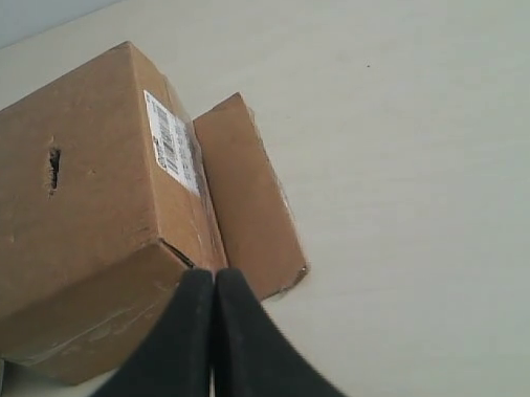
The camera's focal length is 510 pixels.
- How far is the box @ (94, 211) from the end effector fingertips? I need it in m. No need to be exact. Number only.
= 0.18
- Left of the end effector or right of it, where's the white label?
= left
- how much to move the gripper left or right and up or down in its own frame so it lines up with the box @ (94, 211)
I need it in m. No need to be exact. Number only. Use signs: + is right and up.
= -0.06, -0.05
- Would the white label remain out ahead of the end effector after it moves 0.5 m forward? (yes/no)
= no
